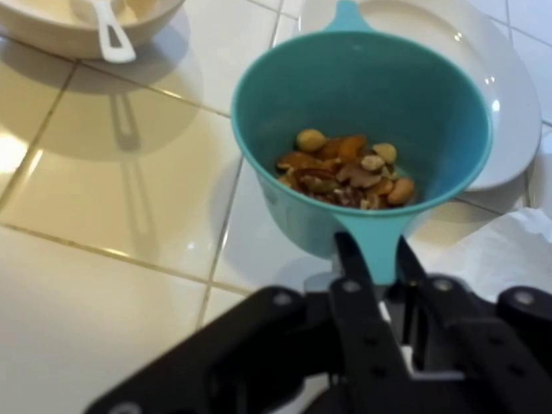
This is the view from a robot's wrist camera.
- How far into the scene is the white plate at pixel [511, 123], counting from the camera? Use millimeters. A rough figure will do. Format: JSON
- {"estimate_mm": 390}
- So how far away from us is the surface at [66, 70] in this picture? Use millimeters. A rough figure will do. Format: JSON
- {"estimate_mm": 293}
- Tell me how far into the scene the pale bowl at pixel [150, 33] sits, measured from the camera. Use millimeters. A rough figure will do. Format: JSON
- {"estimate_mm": 268}
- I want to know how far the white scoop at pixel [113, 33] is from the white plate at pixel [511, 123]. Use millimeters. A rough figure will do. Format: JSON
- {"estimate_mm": 311}
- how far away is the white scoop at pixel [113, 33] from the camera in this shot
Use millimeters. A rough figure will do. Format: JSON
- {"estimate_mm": 229}
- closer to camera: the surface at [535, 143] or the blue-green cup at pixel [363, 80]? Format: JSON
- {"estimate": "blue-green cup at pixel [363, 80]"}
